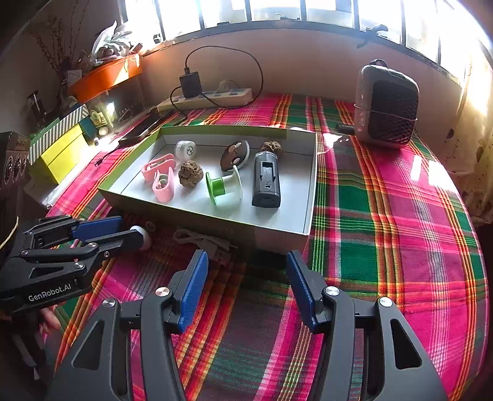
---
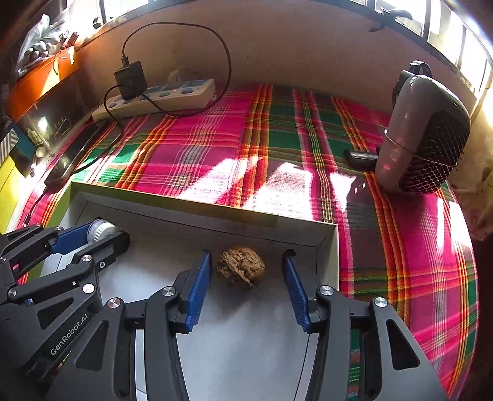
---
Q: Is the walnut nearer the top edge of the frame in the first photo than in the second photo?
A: yes
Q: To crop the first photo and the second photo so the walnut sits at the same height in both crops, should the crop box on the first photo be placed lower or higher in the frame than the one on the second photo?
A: higher
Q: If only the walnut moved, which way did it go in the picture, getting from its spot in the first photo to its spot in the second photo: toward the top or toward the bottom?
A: toward the bottom
